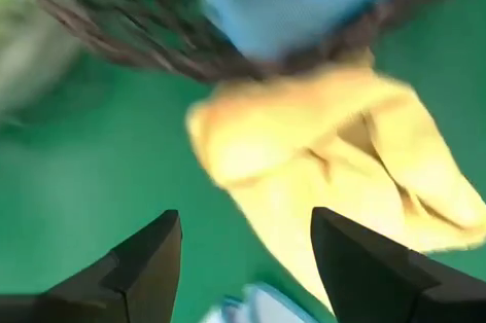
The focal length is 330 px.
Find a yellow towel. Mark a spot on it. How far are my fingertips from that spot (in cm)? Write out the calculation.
Where the fingertips would meet: pixel (243, 228), depth: about 10.9 cm
Yellow towel: pixel (347, 173), depth: about 22.2 cm
Forward = object depth - fingertip depth = 22.2 - 10.9 = 11.3 cm
Right of the fingertips: about 8.0 cm
Down from the fingertips: about -1.7 cm
Distance = sqrt(forward^2 + right^2 + down^2) = sqrt(11.3^2 + 8.0^2 + (-1.7)^2) = 13.9 cm
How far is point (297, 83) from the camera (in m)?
0.207
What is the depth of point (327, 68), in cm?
20.2
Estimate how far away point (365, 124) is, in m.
0.197
